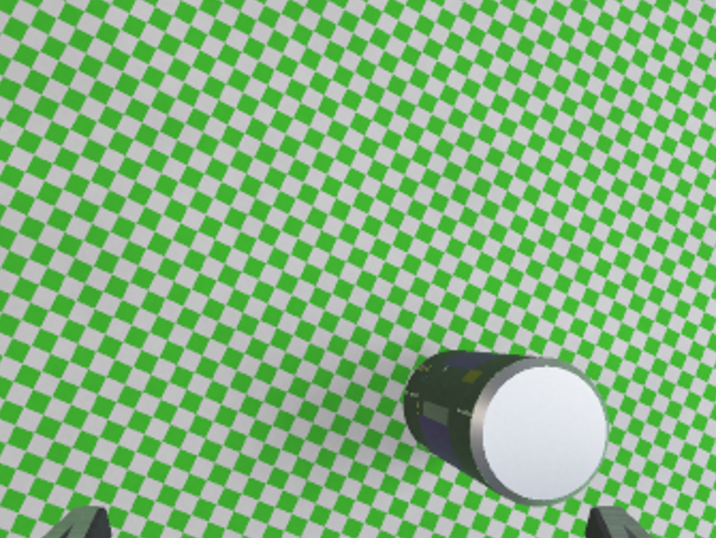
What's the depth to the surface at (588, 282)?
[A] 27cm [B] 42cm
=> [B] 42cm
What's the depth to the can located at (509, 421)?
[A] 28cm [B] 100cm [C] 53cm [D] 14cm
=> [A] 28cm
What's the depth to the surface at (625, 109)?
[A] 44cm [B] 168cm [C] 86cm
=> [A] 44cm
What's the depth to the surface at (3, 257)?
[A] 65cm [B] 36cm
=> [B] 36cm
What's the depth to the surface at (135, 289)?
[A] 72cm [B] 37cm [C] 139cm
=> [B] 37cm
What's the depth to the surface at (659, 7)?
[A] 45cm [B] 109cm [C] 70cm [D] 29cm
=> [A] 45cm
